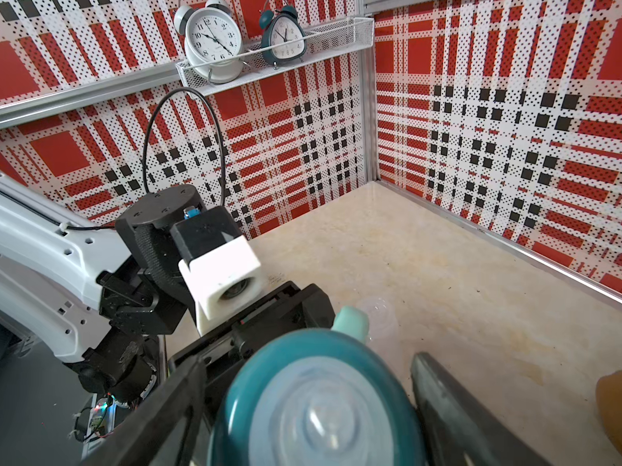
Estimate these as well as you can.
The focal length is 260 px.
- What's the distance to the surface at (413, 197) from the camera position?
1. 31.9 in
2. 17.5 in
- 1
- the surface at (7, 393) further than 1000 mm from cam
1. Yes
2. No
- 2
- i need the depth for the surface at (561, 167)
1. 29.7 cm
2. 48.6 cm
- 2
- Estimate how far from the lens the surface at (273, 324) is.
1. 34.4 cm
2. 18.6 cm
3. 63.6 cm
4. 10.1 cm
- 2
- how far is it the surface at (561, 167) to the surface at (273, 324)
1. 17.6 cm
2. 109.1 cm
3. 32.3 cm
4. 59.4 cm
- 4
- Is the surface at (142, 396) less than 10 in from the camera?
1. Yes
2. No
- 2
